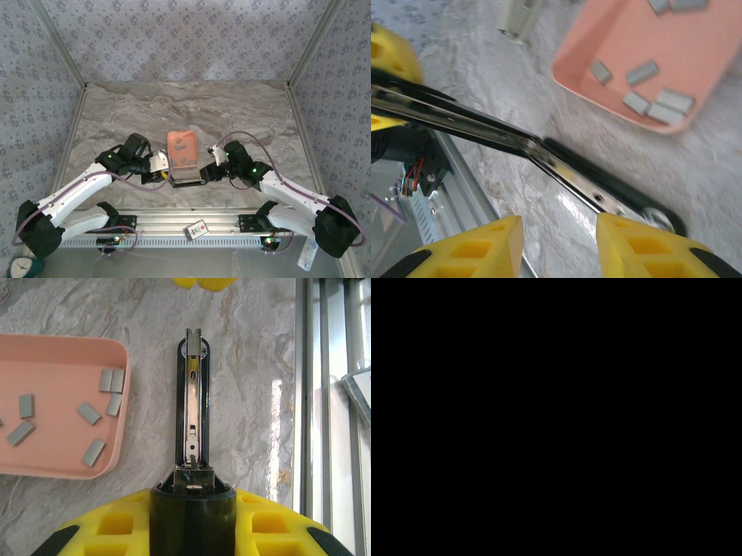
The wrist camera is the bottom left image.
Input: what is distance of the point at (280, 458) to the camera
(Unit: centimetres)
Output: 22.8 cm.
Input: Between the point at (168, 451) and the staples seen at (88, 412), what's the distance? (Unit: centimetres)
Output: 9.2 cm.
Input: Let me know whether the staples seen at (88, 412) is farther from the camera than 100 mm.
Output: Yep.
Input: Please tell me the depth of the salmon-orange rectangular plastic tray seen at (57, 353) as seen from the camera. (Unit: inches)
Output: 9.6 in.
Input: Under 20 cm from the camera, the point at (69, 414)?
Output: Nope.
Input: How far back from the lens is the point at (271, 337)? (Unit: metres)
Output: 0.265 m.
